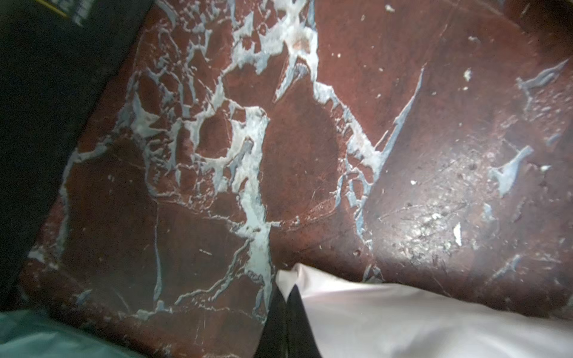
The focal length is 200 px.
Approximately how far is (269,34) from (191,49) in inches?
1.79

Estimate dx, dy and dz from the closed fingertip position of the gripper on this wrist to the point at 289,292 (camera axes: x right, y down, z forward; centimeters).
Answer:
(0.1, -0.4, -0.9)

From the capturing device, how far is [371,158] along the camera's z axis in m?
0.11

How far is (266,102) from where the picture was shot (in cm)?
11.3

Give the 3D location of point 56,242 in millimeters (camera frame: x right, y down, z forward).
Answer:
(-152, 40, 133)

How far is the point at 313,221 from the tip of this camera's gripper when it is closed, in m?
0.04

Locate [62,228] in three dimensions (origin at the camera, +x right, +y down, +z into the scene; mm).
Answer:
(-147, 31, 131)

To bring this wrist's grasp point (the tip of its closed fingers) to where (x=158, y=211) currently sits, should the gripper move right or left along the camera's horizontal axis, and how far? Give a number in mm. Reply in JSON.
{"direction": "left", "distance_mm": 79}

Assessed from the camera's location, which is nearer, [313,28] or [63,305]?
[313,28]

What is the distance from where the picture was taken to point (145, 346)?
0.436ft

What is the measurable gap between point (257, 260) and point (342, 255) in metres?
0.05

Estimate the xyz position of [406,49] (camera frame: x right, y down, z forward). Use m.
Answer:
(0.063, -0.063, 0.104)

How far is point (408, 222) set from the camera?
111mm

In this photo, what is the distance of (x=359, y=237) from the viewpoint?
114mm

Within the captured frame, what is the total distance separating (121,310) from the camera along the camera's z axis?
5.21 inches

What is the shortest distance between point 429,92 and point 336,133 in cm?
5.2

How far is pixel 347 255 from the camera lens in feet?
0.38

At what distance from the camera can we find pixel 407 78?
10.5 centimetres

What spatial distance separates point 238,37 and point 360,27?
6.6 centimetres

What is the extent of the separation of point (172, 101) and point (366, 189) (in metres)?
0.12

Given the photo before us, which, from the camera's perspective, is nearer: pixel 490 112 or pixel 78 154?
pixel 490 112

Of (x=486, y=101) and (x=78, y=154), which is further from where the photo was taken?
(x=78, y=154)

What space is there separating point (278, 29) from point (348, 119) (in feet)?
0.19

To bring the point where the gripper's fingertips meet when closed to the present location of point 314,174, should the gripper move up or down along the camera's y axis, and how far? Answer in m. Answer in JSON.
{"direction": "up", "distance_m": 0.053}

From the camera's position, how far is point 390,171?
10.9 centimetres
